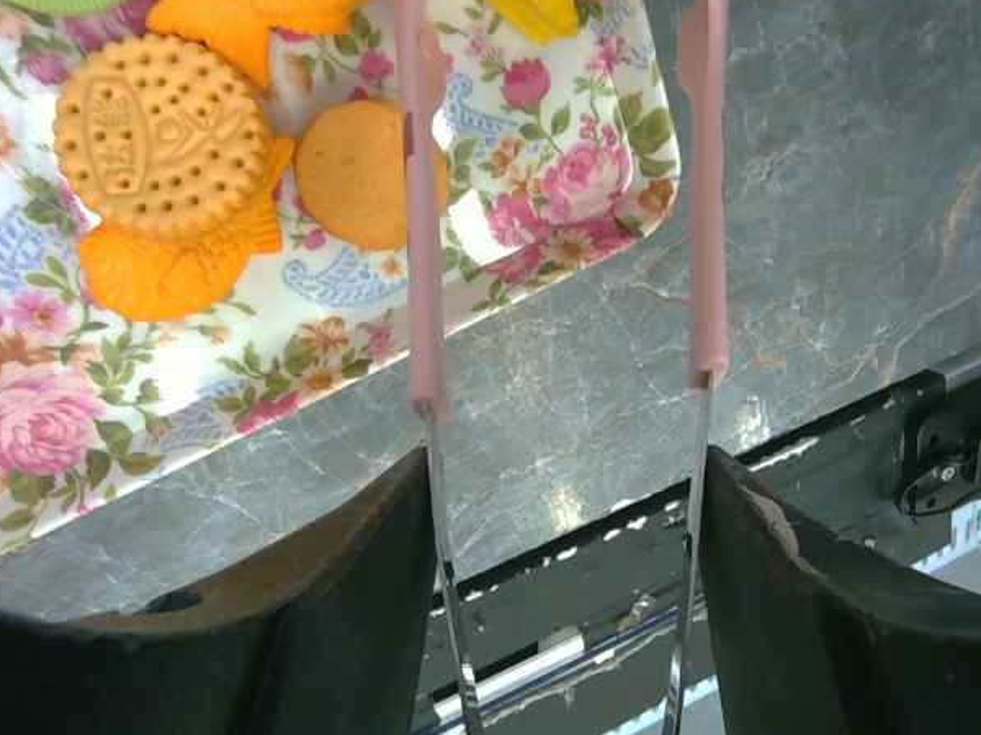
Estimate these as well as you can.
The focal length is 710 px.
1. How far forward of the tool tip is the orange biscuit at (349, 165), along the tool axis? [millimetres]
90 mm along the approach axis.
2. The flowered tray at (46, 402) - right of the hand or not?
No.
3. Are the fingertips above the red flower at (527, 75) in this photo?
No.
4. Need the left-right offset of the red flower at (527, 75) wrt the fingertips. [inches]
Roughly 0.5 in left for the red flower at (527, 75).
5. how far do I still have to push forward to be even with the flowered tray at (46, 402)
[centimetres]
Roughly 4.0 cm.
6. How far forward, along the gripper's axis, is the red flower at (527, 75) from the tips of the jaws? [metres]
0.126 m.
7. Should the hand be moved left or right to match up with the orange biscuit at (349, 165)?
I'd say left.
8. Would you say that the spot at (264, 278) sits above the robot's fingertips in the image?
Yes.
